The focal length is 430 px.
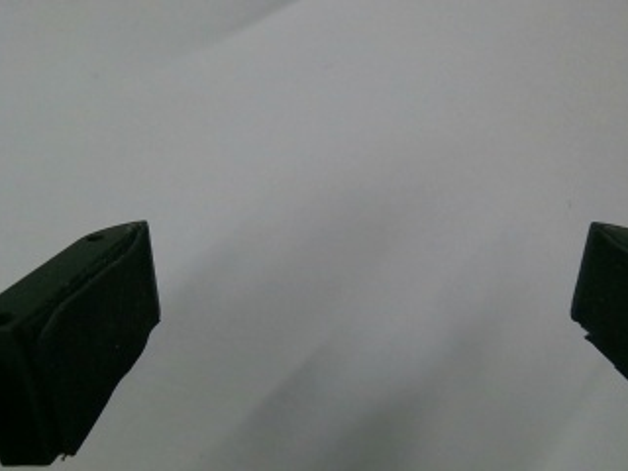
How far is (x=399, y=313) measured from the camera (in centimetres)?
14.2

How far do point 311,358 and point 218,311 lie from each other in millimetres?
35

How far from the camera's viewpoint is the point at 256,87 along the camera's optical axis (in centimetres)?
19.6

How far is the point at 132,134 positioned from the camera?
0.183m

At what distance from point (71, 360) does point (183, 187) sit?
110 millimetres

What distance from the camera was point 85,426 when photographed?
0.230 ft

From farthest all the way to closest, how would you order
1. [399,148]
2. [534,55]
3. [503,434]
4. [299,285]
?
[534,55] → [399,148] → [299,285] → [503,434]

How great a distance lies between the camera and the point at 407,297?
0.145 meters

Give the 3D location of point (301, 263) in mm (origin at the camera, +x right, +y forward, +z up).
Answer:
(-4, 152, -10)

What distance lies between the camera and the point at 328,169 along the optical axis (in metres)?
0.173

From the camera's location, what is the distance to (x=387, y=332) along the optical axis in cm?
13.9

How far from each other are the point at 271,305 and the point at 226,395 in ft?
0.102

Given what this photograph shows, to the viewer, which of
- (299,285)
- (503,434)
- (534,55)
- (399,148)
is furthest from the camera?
(534,55)

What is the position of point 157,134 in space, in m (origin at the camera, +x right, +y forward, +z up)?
(-0.066, 0.183, 0.043)

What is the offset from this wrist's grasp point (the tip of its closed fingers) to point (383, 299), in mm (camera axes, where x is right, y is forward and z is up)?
(8, 32, -14)

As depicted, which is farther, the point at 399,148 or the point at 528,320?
the point at 399,148

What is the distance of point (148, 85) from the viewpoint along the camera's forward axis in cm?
19.8

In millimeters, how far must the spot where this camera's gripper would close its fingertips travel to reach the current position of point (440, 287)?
46

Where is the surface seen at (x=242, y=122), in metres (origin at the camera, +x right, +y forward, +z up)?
(-0.031, 0.186, 0.049)

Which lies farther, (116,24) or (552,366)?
(116,24)

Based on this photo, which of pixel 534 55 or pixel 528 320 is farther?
pixel 534 55

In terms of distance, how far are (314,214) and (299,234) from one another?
10 mm

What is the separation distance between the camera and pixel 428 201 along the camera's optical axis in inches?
6.48

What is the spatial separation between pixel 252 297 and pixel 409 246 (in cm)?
5.9

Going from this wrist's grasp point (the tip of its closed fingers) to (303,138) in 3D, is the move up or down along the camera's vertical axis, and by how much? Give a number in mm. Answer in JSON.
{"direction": "up", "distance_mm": 49}

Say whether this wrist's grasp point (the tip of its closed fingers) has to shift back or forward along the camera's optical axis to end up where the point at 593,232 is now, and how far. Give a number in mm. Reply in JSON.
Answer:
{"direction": "back", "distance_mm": 31}

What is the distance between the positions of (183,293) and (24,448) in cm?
8.4
